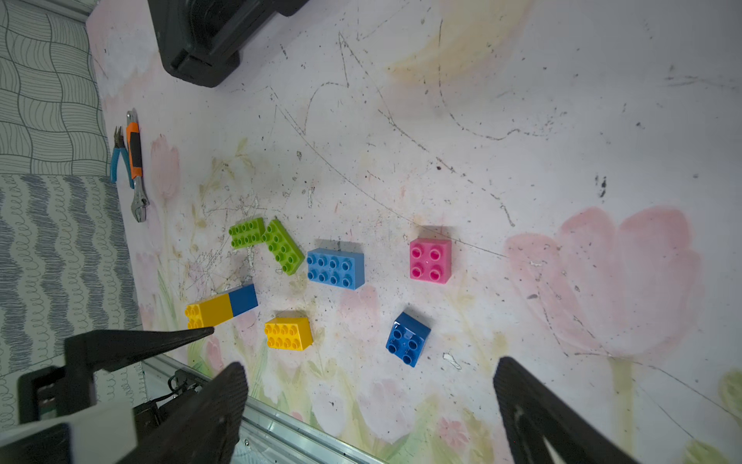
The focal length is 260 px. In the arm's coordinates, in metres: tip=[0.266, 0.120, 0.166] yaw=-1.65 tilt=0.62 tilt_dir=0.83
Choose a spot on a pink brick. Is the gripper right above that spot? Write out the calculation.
Pink brick: pixel (429, 250)
Where the gripper would land: (456, 272)
Offset right in the picture ≈ -0.020 m
Offset up in the picture ≈ 0.021 m
Picture right, in the arm's axes = (cos(yaw), sin(yaw)) = (cos(-1.65), sin(-1.65)) = (-0.079, -0.997)
Picture up, in the arm's axes = (-sin(yaw), cos(yaw)) = (0.997, -0.079)
Move = offset right × picture right + offset up × picture up = -0.020 × (-0.079, -0.997) + 0.021 × (0.997, -0.079) = (0.023, 0.018) m
Goal = tip + move = (0.266, 0.120) + (0.023, 0.018) = (0.289, 0.138) m
Distance to move = √(0.023² + 0.018²) = 0.029 m
Lined up (within 0.02 m)? 0.029 ≥ 0.02, so no
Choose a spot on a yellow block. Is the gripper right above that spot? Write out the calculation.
Yellow block: pixel (287, 331)
Where the gripper would land: (456, 272)
Offset right in the picture ≈ -0.201 m
Offset up in the picture ≈ -0.095 m
Picture right, in the arm's axes = (cos(yaw), sin(yaw)) = (cos(-1.65), sin(-1.65)) = (-0.079, -0.997)
Picture up, in the arm's axes = (-sin(yaw), cos(yaw)) = (0.997, -0.079)
Move = offset right × picture right + offset up × picture up = -0.201 × (-0.079, -0.997) + (-0.095) × (0.997, -0.079) = (-0.079, 0.208) m
Goal = tip + move = (0.266, 0.120) + (-0.079, 0.208) = (0.187, 0.328) m
Distance to move = √((-0.079)² + 0.208²) = 0.222 m
Lined up (within 0.02 m)? 0.222 ≥ 0.02, so no
